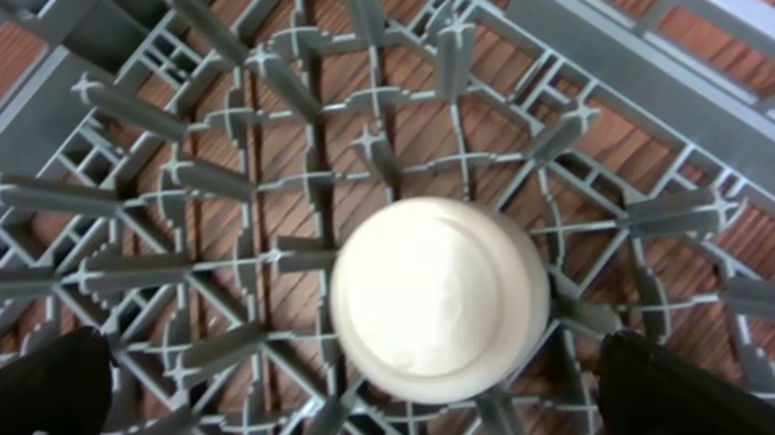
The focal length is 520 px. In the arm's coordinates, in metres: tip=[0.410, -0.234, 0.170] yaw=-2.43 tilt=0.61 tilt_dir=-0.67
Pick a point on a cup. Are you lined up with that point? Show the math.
Cup: at (438, 300)
Going straight down, the gripper lands at: (374, 325)
Error right in the picture ~ 0.017 m
Error up in the picture ~ 0.006 m
Picture right, in the arm's axes = (cos(yaw), sin(yaw)) = (cos(-2.43), sin(-2.43)) = (-0.757, -0.653)
Picture up, in the arm's axes = (-sin(yaw), cos(yaw)) = (0.653, -0.757)
Move = error right * picture right + error up * picture up = 0.017 * (-0.757, -0.653) + 0.006 * (0.653, -0.757) = (-0.009, -0.016) m
New position = tip + move = (0.410, -0.234) + (-0.009, -0.016) = (0.401, -0.250) m
Distance to move = sqrt((-0.009)**2 + (-0.016)**2) = 0.018 m
Lined up (within 0.02 m)? 0.018 < 0.02, so yes
